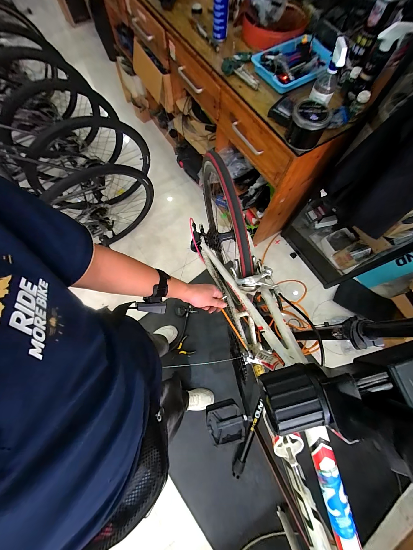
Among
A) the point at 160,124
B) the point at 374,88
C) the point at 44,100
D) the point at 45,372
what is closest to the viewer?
the point at 45,372

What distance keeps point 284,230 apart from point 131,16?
5.054 ft

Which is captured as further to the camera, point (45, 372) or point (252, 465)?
point (252, 465)

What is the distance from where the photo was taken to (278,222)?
139.6cm

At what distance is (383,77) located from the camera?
812 mm

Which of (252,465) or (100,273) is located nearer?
(100,273)

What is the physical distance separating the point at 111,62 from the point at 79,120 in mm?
1642

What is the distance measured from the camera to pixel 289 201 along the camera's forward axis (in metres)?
1.208

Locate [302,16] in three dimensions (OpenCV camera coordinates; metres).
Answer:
(0.503, -1.357, 1.106)

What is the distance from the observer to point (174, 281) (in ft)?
1.691

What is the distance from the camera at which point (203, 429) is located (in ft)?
4.064

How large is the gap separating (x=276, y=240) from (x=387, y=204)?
739 millimetres

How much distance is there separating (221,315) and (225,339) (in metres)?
0.154

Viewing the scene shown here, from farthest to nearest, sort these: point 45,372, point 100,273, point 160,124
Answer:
point 160,124, point 100,273, point 45,372

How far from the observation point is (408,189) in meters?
0.811

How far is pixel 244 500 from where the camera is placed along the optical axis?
1.065 meters

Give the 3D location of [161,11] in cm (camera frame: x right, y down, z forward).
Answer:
(-21.7, -127.2, 102.0)

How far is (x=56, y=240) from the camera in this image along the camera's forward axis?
0.250 metres

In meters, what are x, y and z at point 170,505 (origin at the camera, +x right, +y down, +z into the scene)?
(-0.188, 1.219, 1.115)

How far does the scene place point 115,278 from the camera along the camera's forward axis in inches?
15.83

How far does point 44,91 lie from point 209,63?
3.638 ft

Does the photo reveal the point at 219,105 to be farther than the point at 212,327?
No

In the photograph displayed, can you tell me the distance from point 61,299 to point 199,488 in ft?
4.594
